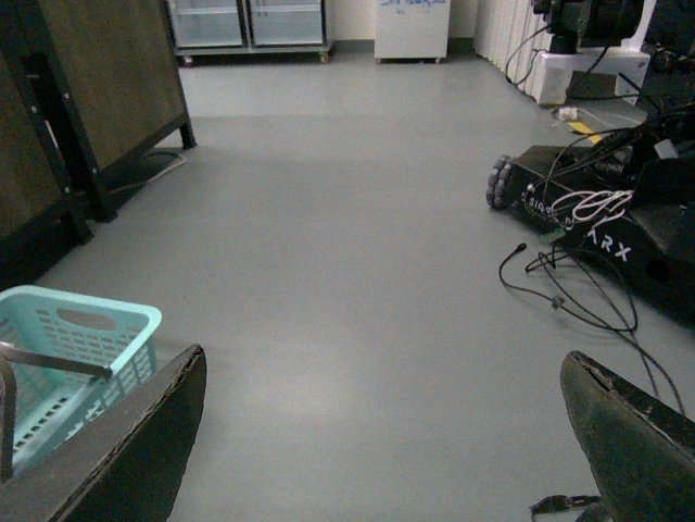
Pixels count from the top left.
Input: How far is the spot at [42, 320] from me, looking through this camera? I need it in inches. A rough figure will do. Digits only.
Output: 27
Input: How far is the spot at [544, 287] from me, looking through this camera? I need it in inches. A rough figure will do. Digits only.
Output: 36
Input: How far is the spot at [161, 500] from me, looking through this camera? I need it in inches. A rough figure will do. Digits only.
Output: 3
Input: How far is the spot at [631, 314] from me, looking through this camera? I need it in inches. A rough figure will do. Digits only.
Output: 32
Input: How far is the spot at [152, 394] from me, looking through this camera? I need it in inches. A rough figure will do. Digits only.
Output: 3
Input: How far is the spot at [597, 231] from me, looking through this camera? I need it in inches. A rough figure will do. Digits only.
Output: 35
